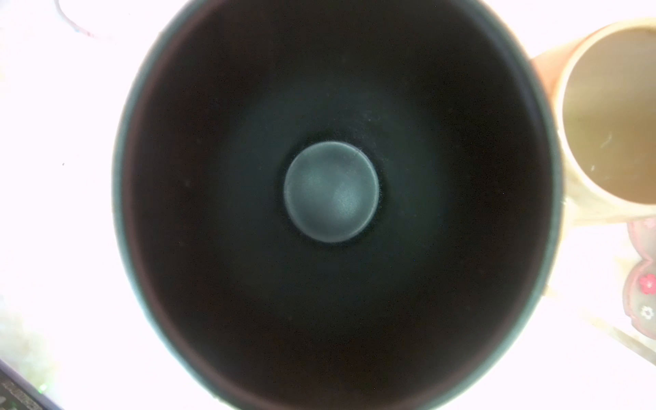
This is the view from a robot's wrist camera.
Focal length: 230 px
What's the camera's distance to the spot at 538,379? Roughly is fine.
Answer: 0.19 m.
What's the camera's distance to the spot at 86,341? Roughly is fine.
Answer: 0.21 m.
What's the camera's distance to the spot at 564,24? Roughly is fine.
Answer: 0.20 m.
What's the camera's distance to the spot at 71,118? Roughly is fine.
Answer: 0.22 m.
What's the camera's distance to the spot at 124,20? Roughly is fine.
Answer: 0.22 m.
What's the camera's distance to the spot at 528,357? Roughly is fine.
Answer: 0.19 m.
